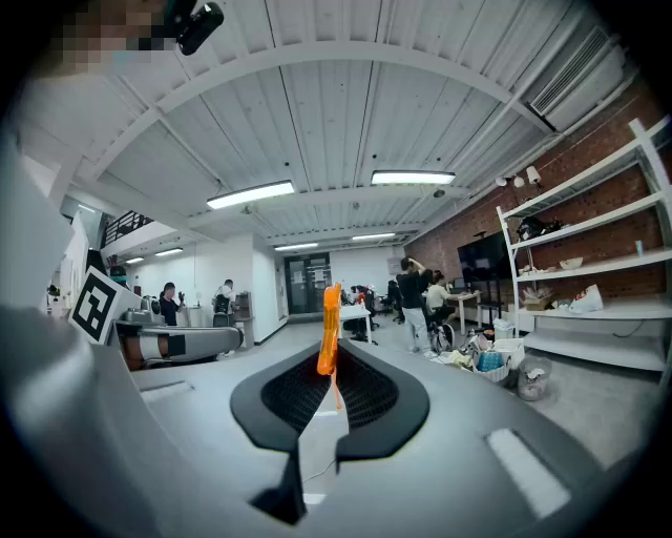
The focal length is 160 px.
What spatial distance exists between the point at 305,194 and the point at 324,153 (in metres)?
0.892

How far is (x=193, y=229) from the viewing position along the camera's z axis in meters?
2.806

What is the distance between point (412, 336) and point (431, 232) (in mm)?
3178

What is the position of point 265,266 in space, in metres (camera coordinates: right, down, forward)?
(-2.096, 0.065, 4.438)

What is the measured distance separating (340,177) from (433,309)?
2.849 metres

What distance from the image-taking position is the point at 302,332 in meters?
4.333

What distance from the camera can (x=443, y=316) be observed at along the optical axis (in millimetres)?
2534

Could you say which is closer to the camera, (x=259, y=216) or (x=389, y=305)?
(x=259, y=216)

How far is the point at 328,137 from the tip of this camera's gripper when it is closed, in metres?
2.038

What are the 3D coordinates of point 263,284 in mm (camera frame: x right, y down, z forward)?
(-2033, 558, 4151)

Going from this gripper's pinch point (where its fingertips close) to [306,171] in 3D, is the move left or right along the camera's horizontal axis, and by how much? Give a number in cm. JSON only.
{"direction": "left", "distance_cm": 42.1}

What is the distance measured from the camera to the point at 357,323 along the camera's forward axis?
9.585 feet

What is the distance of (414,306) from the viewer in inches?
87.63

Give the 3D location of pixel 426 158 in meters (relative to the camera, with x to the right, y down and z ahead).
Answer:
(1.297, -1.518, 1.837)

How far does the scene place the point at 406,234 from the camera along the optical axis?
5046 millimetres

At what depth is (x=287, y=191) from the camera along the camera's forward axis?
178.3cm

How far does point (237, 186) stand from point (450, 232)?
4499 millimetres

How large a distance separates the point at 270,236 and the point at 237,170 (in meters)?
2.843

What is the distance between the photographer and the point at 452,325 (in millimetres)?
2923

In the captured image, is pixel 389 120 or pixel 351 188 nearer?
pixel 389 120

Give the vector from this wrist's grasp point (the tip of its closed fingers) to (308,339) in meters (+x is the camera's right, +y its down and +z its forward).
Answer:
(-0.684, 1.818, 3.550)

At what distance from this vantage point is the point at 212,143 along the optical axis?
122.3cm

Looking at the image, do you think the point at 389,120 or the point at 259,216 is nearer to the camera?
the point at 389,120

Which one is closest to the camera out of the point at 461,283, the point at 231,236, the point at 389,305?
the point at 461,283

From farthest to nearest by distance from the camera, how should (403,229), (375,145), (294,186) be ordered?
(403,229)
(294,186)
(375,145)

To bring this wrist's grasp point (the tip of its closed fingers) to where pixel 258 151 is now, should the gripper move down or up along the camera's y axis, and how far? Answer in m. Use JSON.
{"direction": "up", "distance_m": 1.389}

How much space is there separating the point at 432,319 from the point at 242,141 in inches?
157.90
